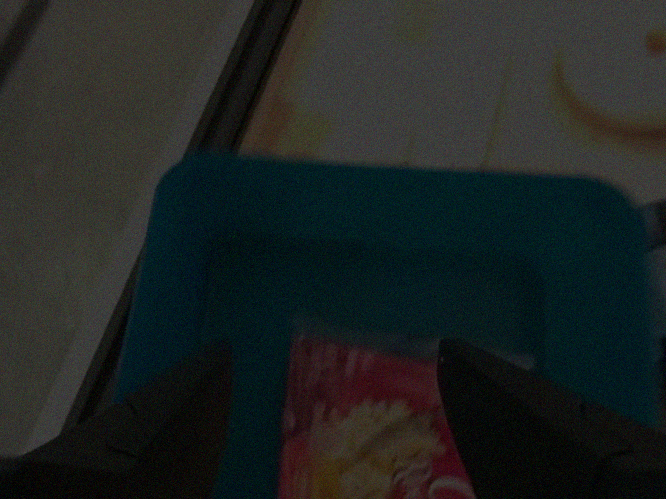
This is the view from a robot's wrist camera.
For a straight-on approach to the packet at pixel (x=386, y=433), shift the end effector 29 mm right and 78 mm down.
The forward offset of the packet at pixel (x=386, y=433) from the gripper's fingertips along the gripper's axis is 71 mm.
